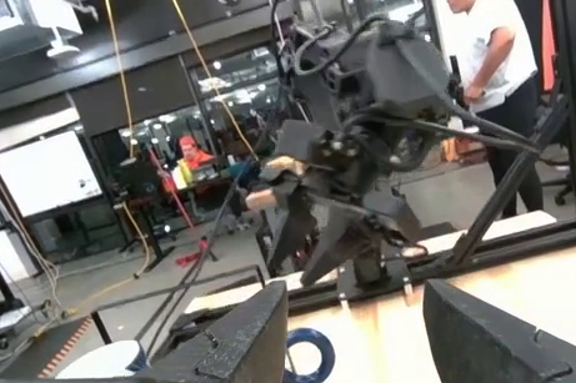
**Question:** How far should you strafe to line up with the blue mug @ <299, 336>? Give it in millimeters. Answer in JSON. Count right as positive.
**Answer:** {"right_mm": -30}

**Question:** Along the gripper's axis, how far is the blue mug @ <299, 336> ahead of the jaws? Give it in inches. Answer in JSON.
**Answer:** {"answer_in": 9.7}

